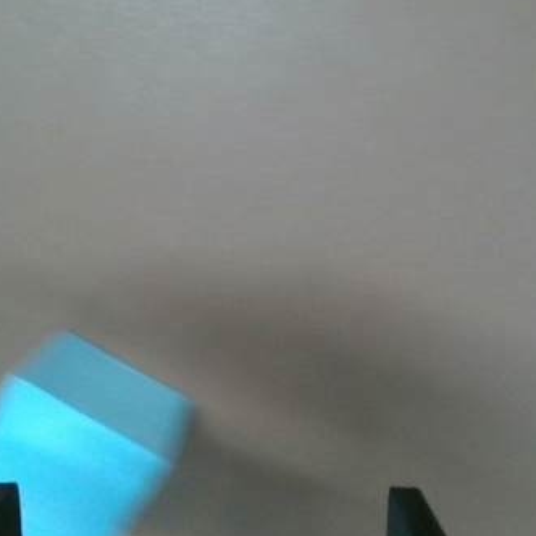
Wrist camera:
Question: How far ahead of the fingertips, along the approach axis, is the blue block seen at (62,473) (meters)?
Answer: 0.059m

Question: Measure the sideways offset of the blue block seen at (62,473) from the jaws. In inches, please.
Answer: 2.2in to the left

